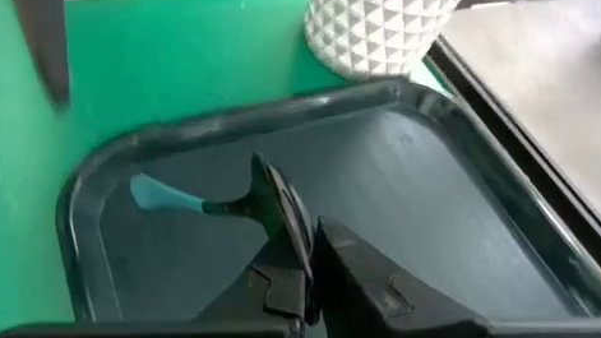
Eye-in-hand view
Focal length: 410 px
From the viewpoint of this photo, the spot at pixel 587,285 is 322 millimetres away.
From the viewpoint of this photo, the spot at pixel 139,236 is 271 millimetres away.
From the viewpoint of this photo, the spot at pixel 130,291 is 251 millimetres away.
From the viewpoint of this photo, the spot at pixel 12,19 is 347 millimetres away.
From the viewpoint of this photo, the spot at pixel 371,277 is 72 millimetres away.
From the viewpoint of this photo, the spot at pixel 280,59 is 400 millimetres away.
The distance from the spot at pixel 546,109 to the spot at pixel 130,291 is 1973 millimetres.
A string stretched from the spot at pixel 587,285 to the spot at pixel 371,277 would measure 329 millimetres.
